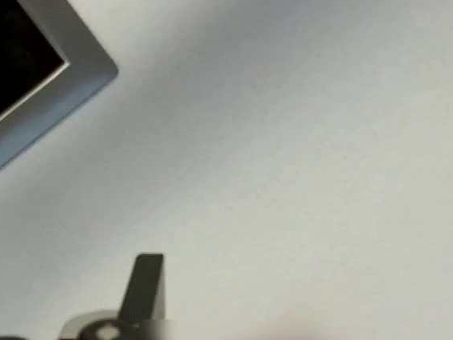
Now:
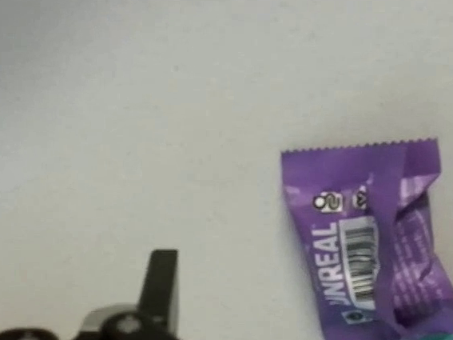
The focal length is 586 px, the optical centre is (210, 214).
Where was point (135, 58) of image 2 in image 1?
[119, 290]
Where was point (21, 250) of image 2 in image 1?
out of view
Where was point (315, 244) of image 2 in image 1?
out of view
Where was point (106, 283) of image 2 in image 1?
out of view
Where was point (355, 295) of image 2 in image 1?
out of view
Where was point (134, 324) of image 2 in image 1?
on the gripper
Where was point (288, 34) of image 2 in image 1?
[220, 277]
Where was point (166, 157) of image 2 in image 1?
out of view
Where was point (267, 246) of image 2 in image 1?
out of view
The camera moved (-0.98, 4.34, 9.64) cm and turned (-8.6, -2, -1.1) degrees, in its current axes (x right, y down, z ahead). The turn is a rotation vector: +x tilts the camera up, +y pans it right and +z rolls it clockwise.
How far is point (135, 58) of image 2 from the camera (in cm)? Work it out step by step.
Match in image 1: (119, 290)
Lens distortion: small
With the camera's turn undone = (119, 290) rotated by (8.6, 2, 1.1) degrees = (140, 200)
Shift in y = 200 − 58 = 142 px
Pixels from centre = 200 − 214 = -14 px
Depth = (focal length × move down − pixels from centre × move ahead) ÷ shift = (586 × 4.34 − (-14) × 9.64) ÷ 142 = (2543.24 − (-134.96)) ÷ 142 = 2678.2 ÷ 142 = 18.9 cm
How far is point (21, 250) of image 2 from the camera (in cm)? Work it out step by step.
Match in image 1: out of view, so can't triangulate
Depth ≈ 21.7 cm
